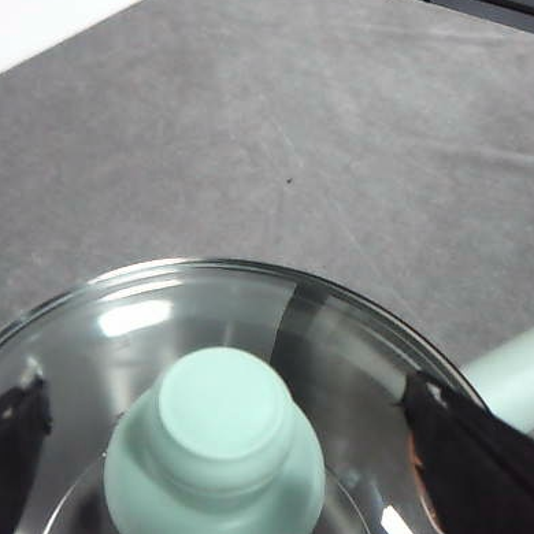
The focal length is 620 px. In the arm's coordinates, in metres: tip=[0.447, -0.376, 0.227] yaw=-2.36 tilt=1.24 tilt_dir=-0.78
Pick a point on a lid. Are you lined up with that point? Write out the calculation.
Lid: at (100, 342)
Going straight down, the gripper lands at: (233, 410)
Error right in the picture ≈ -0.042 m
Error up in the picture ≈ 0.053 m
Picture right, in the arm's axes = (cos(yaw), sin(yaw)) = (cos(-2.36), sin(-2.36)) = (-0.710, -0.704)
Picture up, in the arm's axes = (-sin(yaw), cos(yaw)) = (0.704, -0.710)
Move = error right × picture right + error up × picture up = -0.042 × (-0.710, -0.704) + 0.053 × (0.704, -0.710) = (0.067, -0.008) m
Goal = tip + move = (0.447, -0.376) + (0.067, -0.008) = (0.514, -0.384) m
Distance to move = √(0.067² + (-0.008)²) = 0.067 m
Lined up (within 0.02 m)? 0.067 ≥ 0.02, so no
